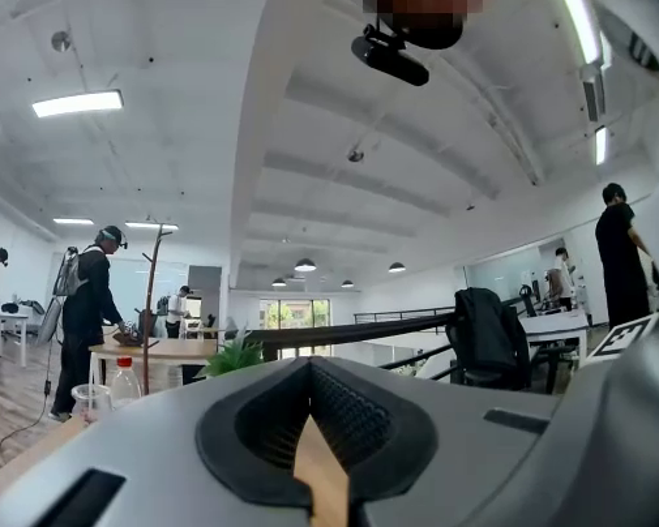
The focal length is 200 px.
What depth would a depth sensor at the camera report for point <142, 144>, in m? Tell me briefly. It's about 1.93m away.
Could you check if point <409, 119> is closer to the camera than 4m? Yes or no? yes
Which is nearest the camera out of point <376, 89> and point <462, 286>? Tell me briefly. Pretty sure it's point <376, 89>.
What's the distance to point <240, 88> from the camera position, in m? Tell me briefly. That's 1.68m.
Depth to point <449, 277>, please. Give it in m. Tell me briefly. It's about 6.13m away.
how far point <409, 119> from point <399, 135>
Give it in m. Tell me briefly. About 0.27m apart.
